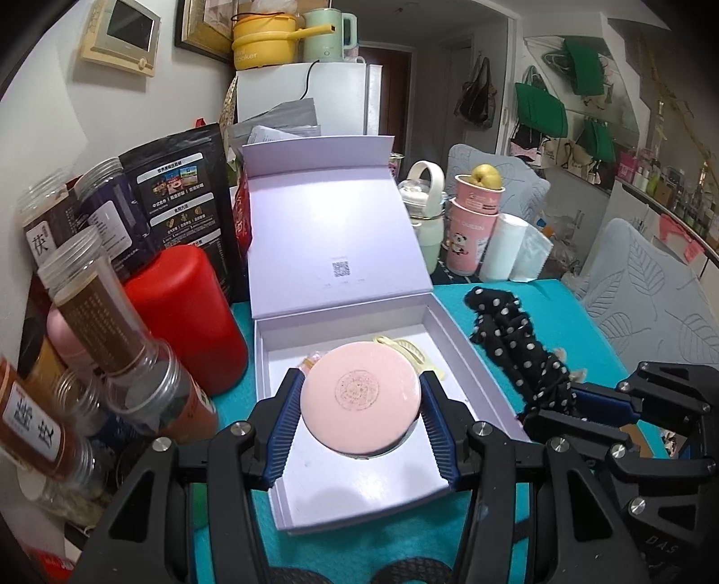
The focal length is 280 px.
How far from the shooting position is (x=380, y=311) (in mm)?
338

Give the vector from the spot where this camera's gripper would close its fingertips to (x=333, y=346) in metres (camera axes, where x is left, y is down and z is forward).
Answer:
(0.030, 0.017, 0.209)

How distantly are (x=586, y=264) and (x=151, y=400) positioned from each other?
2.032 meters

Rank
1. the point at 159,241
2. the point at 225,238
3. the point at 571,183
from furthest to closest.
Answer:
the point at 571,183 → the point at 225,238 → the point at 159,241

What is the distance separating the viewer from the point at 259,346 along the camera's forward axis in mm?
282

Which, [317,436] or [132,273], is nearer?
[317,436]

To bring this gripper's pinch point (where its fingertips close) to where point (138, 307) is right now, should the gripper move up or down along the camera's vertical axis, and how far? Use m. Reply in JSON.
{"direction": "up", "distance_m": 0.032}

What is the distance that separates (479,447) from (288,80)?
102.8 centimetres

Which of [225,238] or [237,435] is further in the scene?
[225,238]

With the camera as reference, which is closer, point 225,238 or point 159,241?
point 159,241

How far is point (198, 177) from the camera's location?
26.4cm

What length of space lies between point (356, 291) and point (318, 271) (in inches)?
2.03

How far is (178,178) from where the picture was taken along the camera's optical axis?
0.247 meters

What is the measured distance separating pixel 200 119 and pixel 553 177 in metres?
2.385

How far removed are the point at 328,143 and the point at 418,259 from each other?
213mm

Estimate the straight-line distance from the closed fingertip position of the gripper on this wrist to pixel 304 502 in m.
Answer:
0.165

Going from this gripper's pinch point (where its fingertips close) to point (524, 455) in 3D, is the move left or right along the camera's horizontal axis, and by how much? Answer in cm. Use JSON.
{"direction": "right", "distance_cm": 5.1}

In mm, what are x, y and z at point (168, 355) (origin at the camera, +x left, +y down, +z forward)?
(158, 43, 187)

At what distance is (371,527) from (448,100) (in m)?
3.086

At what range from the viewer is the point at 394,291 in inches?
13.06

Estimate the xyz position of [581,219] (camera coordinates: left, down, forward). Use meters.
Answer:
(-1.756, -0.663, 1.562)

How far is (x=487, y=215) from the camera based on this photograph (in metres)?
0.399

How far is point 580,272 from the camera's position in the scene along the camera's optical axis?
1471 mm

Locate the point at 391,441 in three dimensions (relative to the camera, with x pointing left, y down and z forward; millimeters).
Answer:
(-12, 50, 92)

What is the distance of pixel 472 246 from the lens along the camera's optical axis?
0.442 meters

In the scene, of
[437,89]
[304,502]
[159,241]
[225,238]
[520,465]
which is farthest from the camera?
[437,89]

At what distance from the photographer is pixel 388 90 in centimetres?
286.2
